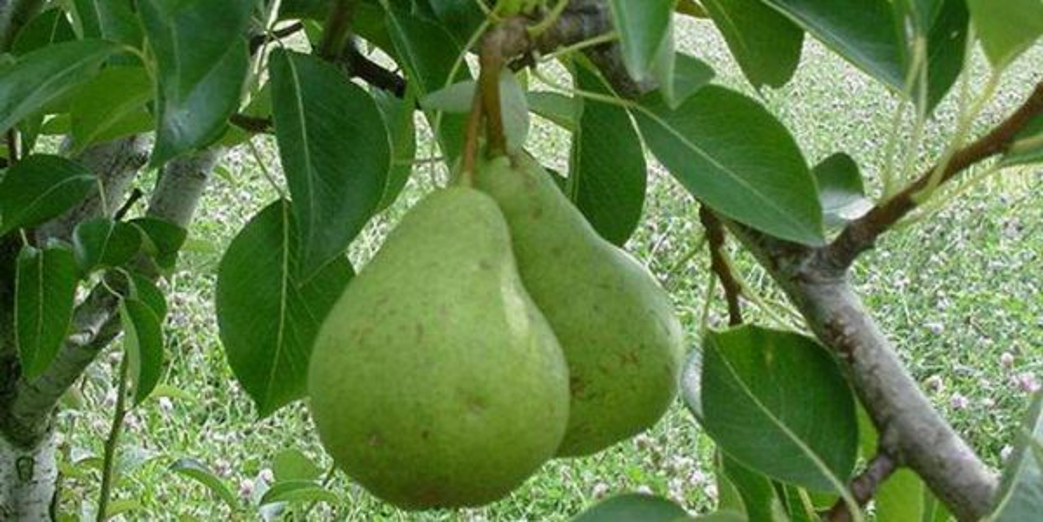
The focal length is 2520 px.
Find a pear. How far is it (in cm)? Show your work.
Location: (440, 362)
Edge pixels: (433, 505), (447, 188)
Apparent size = sqrt((447 - 433)^2 + (505 - 188)^2) = 317 px
Physical size: about 8.7 cm
Depth = focal length * physical size / apparent size = 2520 * 8.7 / 317 = 69.2 cm
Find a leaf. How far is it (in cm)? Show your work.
Location: (327, 153)
Edge pixels: (312, 56), (339, 254)
Apparent size = sqrt((339 - 312)^2 + (254 - 56)^2) = 200 px
Physical size: about 6.6 cm
Depth = focal length * physical size / apparent size = 2520 * 6.6 / 200 = 83.2 cm
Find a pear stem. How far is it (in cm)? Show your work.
Location: (492, 91)
Edge pixels: (491, 32), (496, 155)
Apparent size = sqrt((496 - 491)^2 + (155 - 32)^2) = 123 px
Physical size: about 3.6 cm
Depth = focal length * physical size / apparent size = 2520 * 3.6 / 123 = 73.8 cm
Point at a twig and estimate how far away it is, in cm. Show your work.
Location: (722, 263)
Edge pixels: (704, 206), (739, 324)
Apparent size = sqrt((739 - 704)^2 + (324 - 206)^2) = 123 px
Physical size: about 4.1 cm
Depth = focal length * physical size / apparent size = 2520 * 4.1 / 123 = 84.0 cm
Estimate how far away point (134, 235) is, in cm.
106.3
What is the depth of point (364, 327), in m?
0.699
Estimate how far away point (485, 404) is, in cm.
67.8
